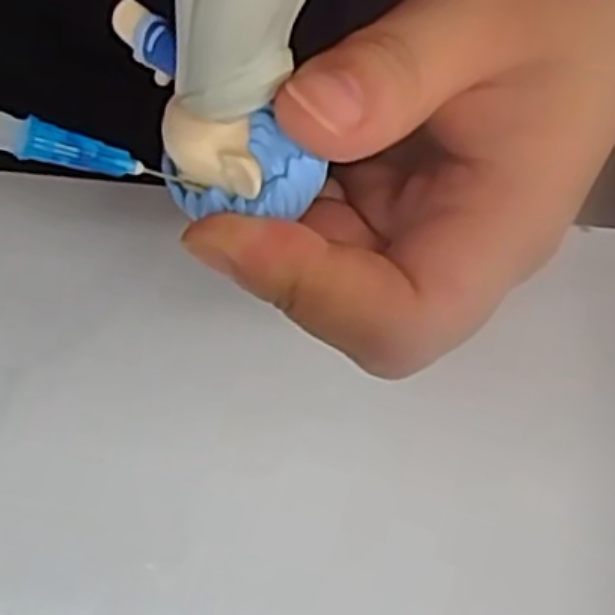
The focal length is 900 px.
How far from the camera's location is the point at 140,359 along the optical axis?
0.262 meters

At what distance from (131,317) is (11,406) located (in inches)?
1.72

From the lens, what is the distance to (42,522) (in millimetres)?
249

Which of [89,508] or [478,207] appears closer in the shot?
[478,207]

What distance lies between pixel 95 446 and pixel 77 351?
2.8 centimetres

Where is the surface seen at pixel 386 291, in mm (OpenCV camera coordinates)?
(12, -2, 143)

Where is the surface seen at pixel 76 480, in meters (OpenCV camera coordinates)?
(-0.067, 0.050, 0.253)

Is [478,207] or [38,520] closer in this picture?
[478,207]

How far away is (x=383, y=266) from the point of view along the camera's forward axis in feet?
0.475

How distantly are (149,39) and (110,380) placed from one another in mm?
138

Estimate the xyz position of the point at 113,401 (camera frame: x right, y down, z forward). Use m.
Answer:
(-0.057, 0.028, 0.259)

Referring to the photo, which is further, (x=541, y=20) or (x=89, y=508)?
(x=89, y=508)

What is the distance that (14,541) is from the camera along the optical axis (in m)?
0.246

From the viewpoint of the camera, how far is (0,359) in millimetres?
256

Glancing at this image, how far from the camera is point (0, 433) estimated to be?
0.252m

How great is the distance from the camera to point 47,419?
0.834ft

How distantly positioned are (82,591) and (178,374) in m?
0.068

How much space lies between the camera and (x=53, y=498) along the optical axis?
0.250 m

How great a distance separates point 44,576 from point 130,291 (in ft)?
0.281

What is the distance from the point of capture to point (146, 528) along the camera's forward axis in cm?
25.3

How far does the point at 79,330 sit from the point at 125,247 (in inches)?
1.11
